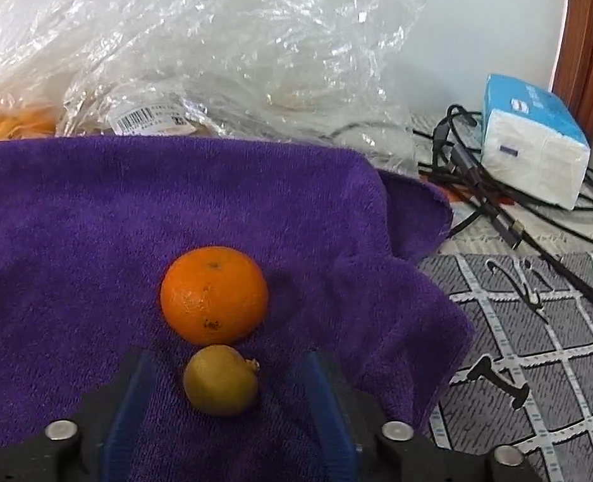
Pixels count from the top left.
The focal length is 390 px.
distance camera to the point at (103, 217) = 19.9 cm
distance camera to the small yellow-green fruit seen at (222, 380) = 11.8 cm
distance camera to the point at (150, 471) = 10.7 cm
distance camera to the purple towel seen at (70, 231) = 18.9 cm
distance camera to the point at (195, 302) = 13.3 cm
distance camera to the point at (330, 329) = 15.6 cm
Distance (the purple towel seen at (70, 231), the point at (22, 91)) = 16.8 cm
